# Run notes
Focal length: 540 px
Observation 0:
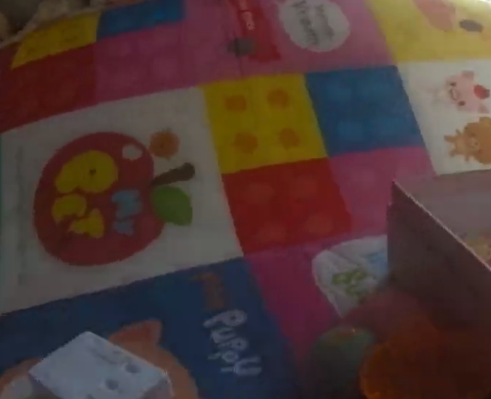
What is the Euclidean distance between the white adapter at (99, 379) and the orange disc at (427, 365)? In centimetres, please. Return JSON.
{"estimate_cm": 16.7}
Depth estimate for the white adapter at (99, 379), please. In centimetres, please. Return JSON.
{"estimate_cm": 26.7}
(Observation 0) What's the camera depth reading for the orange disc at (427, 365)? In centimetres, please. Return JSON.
{"estimate_cm": 22.6}
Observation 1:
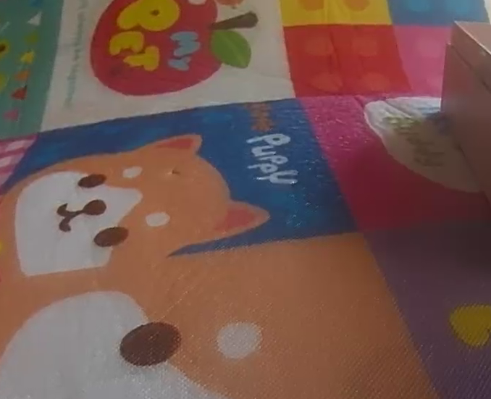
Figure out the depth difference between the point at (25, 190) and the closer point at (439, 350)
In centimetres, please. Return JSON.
{"estimate_cm": 14.3}
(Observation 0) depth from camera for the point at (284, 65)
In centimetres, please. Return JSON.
{"estimate_cm": 53.5}
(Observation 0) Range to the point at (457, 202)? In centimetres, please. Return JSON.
{"estimate_cm": 33.8}
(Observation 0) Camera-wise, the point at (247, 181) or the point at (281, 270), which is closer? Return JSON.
{"estimate": "point at (281, 270)"}
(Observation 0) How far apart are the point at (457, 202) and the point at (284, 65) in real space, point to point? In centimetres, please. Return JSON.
{"estimate_cm": 26.0}
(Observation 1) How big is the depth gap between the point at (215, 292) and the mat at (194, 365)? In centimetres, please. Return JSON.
{"estimate_cm": 3.4}
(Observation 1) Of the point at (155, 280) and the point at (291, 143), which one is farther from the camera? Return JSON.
{"estimate": "point at (291, 143)"}
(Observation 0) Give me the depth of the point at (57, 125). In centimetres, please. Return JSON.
{"estimate_cm": 49.5}
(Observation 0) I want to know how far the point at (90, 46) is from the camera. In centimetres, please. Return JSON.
{"estimate_cm": 55.2}
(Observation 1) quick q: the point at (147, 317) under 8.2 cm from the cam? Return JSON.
{"estimate": false}
